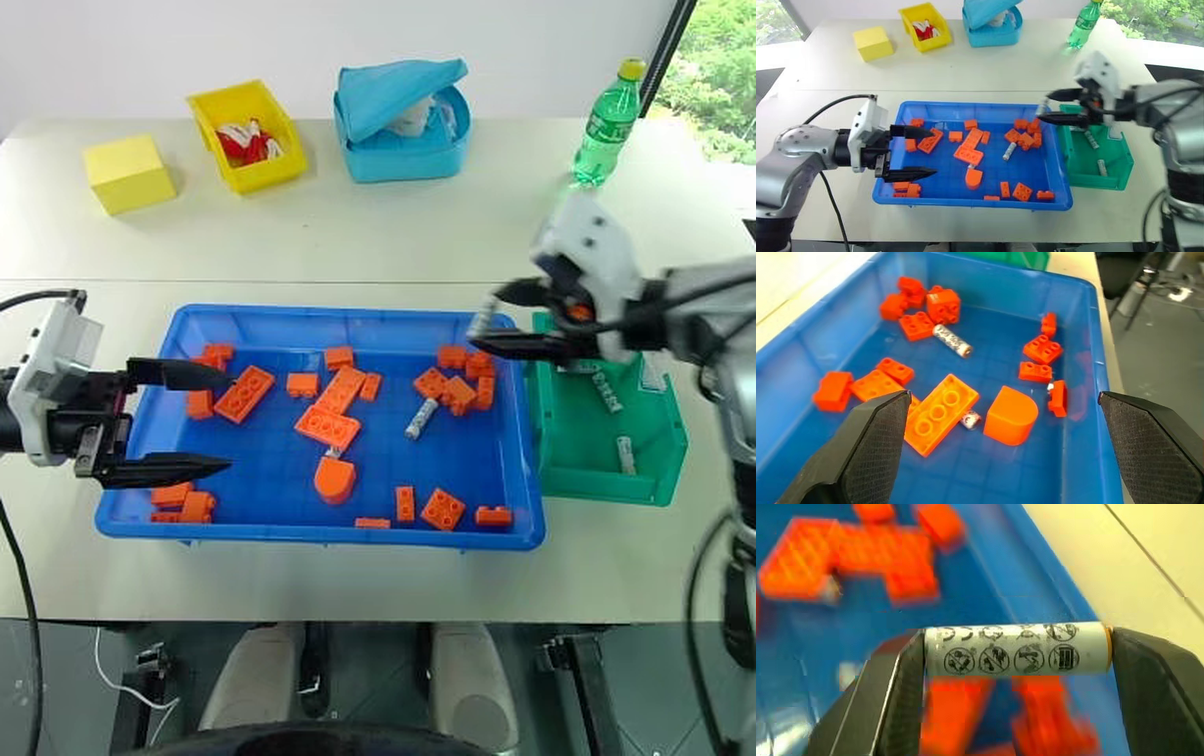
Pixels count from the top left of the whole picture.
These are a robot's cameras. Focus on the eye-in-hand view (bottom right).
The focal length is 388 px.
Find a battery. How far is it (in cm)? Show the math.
Location: (1017, 648)
Endpoints: (926, 653), (1110, 647)
Apparent size = sqrt((1110 - 926)^2 + (653 - 647)^2) = 184 px
True size: about 4.6 cm
Distance = focal length * true size / apparent size = 388 * 4.6 / 184 = 9.7 cm
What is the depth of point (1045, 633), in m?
0.10
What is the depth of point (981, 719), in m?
0.19
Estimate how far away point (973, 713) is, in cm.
18.3
